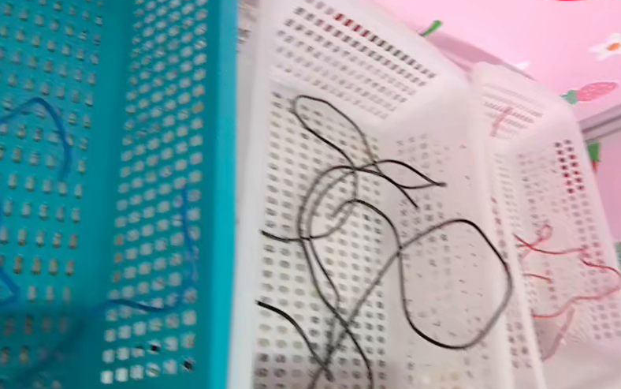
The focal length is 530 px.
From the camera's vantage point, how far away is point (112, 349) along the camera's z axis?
1.108 ft

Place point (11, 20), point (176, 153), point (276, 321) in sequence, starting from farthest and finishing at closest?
point (276, 321) > point (11, 20) > point (176, 153)

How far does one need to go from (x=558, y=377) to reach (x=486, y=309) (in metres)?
0.220

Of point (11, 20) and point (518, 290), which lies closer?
point (11, 20)

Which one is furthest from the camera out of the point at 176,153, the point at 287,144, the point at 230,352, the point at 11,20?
the point at 287,144

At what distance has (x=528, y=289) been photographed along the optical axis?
68.1 cm

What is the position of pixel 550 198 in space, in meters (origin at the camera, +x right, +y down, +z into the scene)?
(0.336, 0.006, 0.699)

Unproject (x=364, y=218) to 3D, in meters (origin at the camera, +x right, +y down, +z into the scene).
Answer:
(0.055, 0.020, 0.516)

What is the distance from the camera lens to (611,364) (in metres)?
0.616

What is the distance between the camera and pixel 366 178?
53.3 cm

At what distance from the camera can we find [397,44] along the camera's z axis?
474 mm

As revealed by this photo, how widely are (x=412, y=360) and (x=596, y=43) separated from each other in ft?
1.545

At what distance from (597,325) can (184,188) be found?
56.8 centimetres

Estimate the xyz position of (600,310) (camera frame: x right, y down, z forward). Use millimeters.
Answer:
(373, 139, 647)

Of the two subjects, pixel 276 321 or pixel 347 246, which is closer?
pixel 276 321

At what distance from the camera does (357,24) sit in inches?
17.60

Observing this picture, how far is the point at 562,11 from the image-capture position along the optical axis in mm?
589

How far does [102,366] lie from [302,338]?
0.150m

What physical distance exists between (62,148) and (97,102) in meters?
0.039

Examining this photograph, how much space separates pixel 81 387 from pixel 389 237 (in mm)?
285

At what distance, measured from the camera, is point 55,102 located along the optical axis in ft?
1.214

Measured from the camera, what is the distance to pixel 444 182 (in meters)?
0.512
